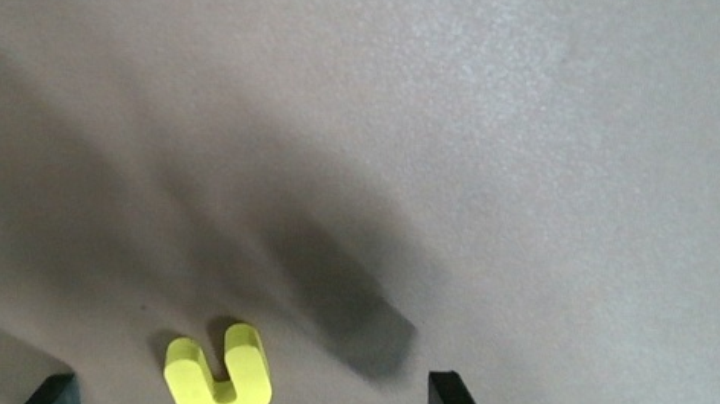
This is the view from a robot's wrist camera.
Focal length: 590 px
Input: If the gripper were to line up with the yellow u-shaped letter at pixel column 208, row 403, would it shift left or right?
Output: left
